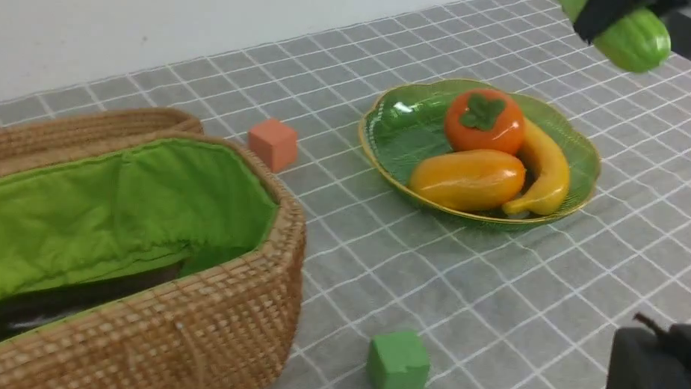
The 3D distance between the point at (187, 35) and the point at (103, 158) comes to thirty-seven centimetres.
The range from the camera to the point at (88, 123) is sixty-two centimetres.
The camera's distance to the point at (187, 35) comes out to eighty-two centimetres.
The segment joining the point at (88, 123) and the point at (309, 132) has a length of twenty-three centimetres.
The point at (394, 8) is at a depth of one hundred centimetres.
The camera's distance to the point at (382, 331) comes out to fifty-five centimetres.
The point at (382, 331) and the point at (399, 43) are fifty-three centimetres apart.
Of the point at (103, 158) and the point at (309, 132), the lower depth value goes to the point at (103, 158).
